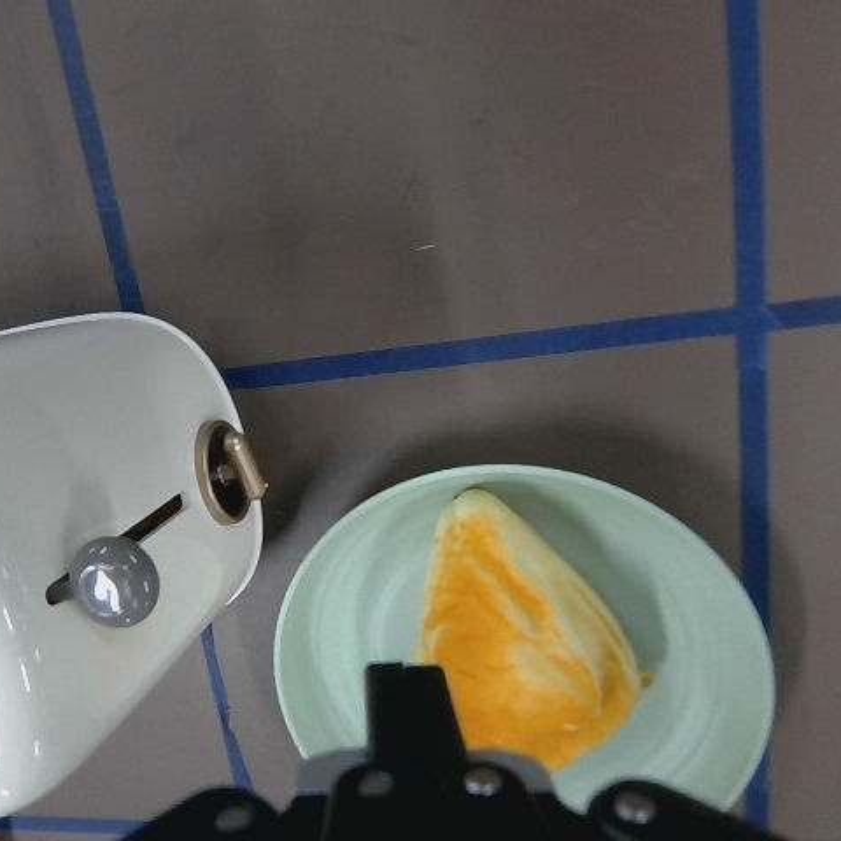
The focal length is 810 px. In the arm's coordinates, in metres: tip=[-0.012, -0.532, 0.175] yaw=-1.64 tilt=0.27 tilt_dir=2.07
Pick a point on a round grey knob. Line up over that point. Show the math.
Round grey knob: pixel (116, 586)
Spot straight below the gripper: (469, 471)
Error right in the picture ~ -0.079 m
Error up in the picture ~ 0.005 m (as if seen from straight overhead; perspective puts the point's pixel below the landing spot)
Picture right, in the arm's axes = (cos(yaw), sin(yaw)) = (cos(-1.64), sin(-1.64)) = (-0.069, -0.998)
Picture up, in the arm's axes = (-sin(yaw), cos(yaw)) = (0.998, -0.069)
Move = error right * picture right + error up * picture up = -0.079 * (-0.069, -0.998) + 0.005 * (0.998, -0.069) = (0.010, 0.078) m
New position = tip + move = (-0.012, -0.532) + (0.010, 0.078) = (-0.002, -0.454) m
Length of the move = sqrt(0.010**2 + 0.078**2) = 0.079 m
Lined up before the move (within 0.02 m)? 0.079 >= 0.02, so no
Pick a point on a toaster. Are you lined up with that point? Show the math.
Toaster: pixel (21, 508)
Spot straight below the gripper: (469, 471)
Error right in the picture ~ -0.103 m
Error up in the picture ~ 0.024 m (as if seen from straight overhead; perspective puts the point's pixel below the landing spot)
Picture right, in the arm's axes = (cos(yaw), sin(yaw)) = (cos(-1.64), sin(-1.64)) = (-0.069, -0.998)
Picture up, in the arm's axes = (-sin(yaw), cos(yaw)) = (0.998, -0.069)
Move = error right * picture right + error up * picture up = -0.103 * (-0.069, -0.998) + 0.024 * (0.998, -0.069) = (0.031, 0.101) m
New position = tip + move = (-0.012, -0.532) + (0.031, 0.101) = (0.019, -0.431) m
Length of the move = sqrt(0.031**2 + 0.101**2) = 0.106 m
Lined up (within 0.02 m)? 0.106 >= 0.02, so no
